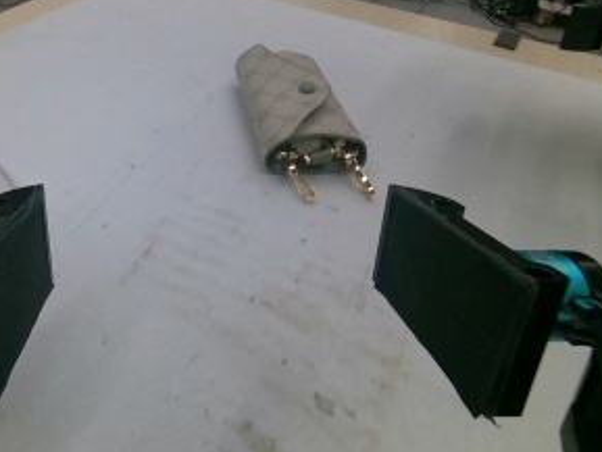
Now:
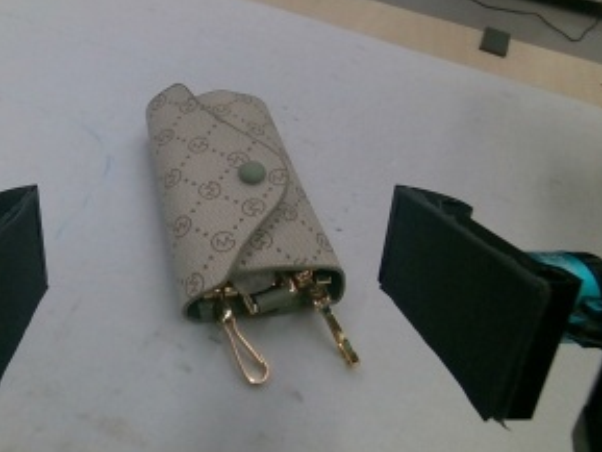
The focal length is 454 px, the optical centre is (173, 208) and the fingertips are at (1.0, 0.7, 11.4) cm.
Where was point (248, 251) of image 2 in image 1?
[305, 125]
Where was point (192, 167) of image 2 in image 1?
[269, 87]
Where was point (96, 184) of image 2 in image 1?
[203, 106]
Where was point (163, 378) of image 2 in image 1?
[252, 195]
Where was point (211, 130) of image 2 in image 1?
[281, 67]
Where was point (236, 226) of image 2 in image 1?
[297, 112]
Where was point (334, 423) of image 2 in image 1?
[357, 222]
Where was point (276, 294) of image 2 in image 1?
[322, 152]
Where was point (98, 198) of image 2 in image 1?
[205, 114]
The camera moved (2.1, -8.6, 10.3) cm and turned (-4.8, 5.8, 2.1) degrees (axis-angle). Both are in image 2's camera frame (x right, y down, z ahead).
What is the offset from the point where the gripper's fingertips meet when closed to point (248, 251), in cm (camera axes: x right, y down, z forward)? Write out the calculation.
Match in image 1: (305, 125)
Lens distortion: small
Without the rotation = (305, 125) rotated by (4.8, -5.8, -2.1) degrees = (255, 83)
Parallax in y = 83 - 251 = -168 px
Pixels from centre = 83 - 208 = -125 px
Depth = (focal length · move down - pixels from centre · move ahead) / parallax = (454 · (-8.6) - (-125) · 10.3) / (-168) = (-3904.4 - (-1287.5)) / (-168) = -2616.9 / (-168) = 15.6 cm
Right of the camera = (x - centre x) · depth / focal length = (248 - 173) · 15.6 / 454 = 2.6 cm
Down from the camera = (y - centre y) · depth / focal length = (251 - 208) · 15.6 / 454 = 1.5 cm
From the fingertips = (right, down, depth) - fingertips = (2.6, 1.5, 15.6) - (1.0, 0.7, 11.4) = (1.6, 0.8, 4.2) cm
If I closed now, would that point be between the fingertips? no
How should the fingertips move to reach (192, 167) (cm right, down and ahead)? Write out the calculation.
Match in image 1: (269, 87)
Lens distortion: small
Without the rotation = (269, 87) rotated by (4.8, -5.8, -2.1) degrees = (218, 45)
Parallax in y = 45 - 167 = -122 px
Pixels from centre = 45 - 208 = -163 px
Depth = (focal length · move down - pixels from centre · move ahead) / parallax = (454 · (-8.6) - (-163) · 10.3) / (-122) = (-3904.4 - (-1678.9)) / (-122) = -2225.5 / (-122) = 18.2 cm
Right of the camera = (x - centre x) · depth / focal length = (192 - 173) · 18.2 / 454 = 0.8 cm
Down from the camera = (y - centre y) · depth / focal length = (167 - 208) · 18.2 / 454 = -1.6 cm
From the fingertips = (right, down, depth) - fingertips = (0.8, -1.6, 18.2) - (1.0, 0.7, 11.4) = (-0.2, -2.3, 6.8) cm
If I closed now, would that point be between the fingertips? no
